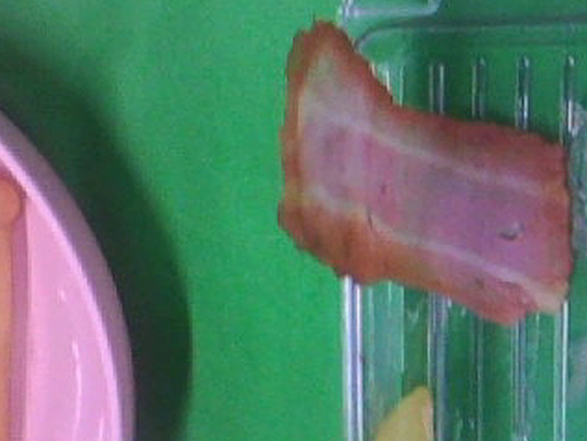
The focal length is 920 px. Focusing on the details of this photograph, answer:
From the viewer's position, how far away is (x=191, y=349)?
0.272 meters

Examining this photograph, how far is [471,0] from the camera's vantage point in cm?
23.6

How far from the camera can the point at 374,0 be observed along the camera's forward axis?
0.791 feet

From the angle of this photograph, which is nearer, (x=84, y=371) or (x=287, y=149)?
(x=287, y=149)

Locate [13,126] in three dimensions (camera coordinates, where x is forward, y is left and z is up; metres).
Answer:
(0.254, 0.076, 0.025)

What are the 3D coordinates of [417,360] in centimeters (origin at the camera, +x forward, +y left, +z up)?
(25.5, -3.4, -3.9)

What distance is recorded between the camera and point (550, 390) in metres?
0.247

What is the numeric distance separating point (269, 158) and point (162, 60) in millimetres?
40

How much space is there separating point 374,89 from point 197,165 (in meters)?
0.076

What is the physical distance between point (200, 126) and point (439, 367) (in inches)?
3.69

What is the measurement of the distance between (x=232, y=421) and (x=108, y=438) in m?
0.035

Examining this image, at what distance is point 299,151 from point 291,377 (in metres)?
0.124

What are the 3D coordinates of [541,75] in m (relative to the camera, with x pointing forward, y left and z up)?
(0.234, -0.063, 0.037)

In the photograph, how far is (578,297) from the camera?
0.790ft

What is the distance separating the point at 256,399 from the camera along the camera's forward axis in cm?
27.0

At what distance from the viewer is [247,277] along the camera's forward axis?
0.263 m

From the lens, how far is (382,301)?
0.835 ft

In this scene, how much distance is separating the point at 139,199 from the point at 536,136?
11.2 cm

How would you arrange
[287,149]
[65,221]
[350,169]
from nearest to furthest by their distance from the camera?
[287,149] → [350,169] → [65,221]

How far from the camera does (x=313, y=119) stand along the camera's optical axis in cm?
16.3

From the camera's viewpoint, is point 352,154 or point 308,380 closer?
point 352,154

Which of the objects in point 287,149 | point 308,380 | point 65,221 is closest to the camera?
point 287,149

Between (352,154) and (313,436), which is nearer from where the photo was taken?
(352,154)
